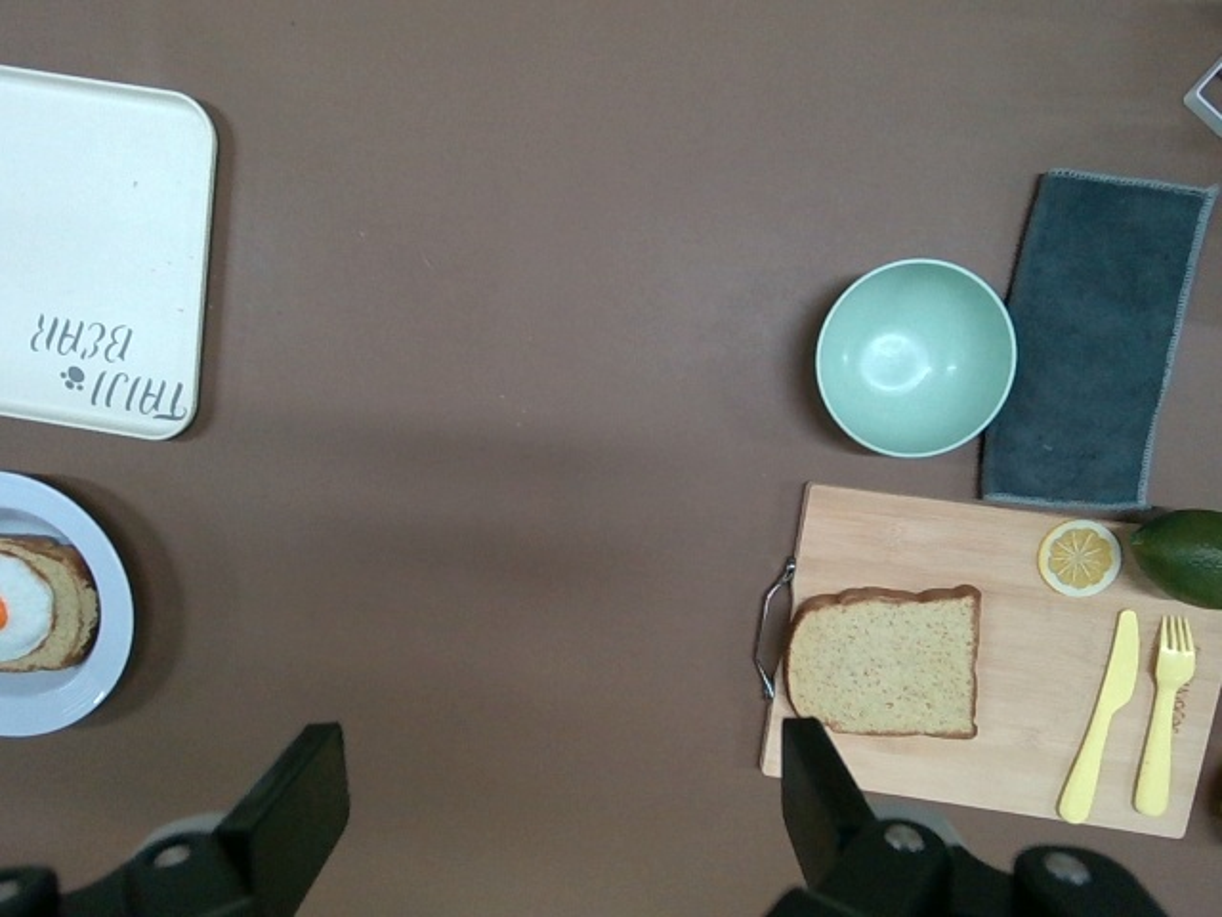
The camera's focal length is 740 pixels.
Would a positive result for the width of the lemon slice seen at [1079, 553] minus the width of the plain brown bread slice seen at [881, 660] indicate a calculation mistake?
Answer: yes
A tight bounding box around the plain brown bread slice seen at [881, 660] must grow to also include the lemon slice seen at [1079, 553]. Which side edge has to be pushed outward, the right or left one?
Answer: right
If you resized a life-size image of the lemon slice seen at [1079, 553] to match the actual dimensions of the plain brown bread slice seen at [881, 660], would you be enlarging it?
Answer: yes
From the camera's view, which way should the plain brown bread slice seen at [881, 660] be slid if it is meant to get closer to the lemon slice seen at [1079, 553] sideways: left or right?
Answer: right
